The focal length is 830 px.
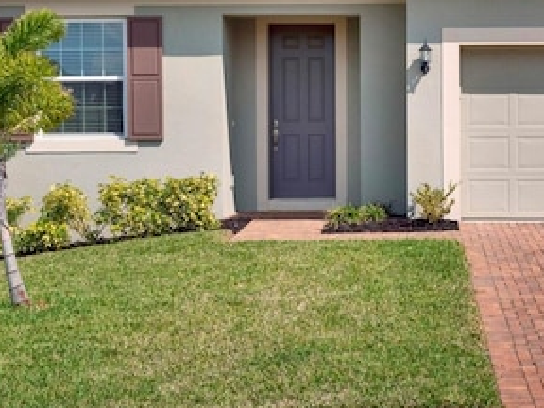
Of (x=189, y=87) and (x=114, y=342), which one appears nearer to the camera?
(x=114, y=342)

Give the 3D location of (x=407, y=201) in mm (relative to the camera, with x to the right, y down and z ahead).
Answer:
(1836, -35, 11224)

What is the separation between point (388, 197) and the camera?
1153cm

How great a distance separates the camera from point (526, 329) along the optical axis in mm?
6379

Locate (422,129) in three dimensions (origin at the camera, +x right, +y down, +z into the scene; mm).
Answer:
(1920, -954, 10491)

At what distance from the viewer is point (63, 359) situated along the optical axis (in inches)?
248

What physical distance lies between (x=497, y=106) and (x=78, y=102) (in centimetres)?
579

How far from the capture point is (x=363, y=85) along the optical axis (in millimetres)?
11352

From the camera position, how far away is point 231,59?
39.3 feet

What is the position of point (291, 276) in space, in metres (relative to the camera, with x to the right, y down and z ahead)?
(0.20, 0.69, 8.13)

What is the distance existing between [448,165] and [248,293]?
3.93m

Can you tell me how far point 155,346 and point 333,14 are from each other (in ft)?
21.2

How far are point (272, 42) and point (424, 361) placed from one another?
24.3ft

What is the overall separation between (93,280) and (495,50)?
5680 mm

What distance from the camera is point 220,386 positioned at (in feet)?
18.1

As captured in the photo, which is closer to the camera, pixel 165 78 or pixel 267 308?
pixel 267 308

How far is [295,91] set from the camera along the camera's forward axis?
1221cm

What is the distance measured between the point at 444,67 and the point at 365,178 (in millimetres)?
2013

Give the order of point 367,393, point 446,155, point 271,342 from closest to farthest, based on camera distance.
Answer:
point 367,393 → point 271,342 → point 446,155

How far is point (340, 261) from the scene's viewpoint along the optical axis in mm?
8570

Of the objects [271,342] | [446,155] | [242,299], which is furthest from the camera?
[446,155]

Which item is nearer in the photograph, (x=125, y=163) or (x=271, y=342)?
(x=271, y=342)

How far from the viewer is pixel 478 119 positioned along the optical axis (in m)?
10.6
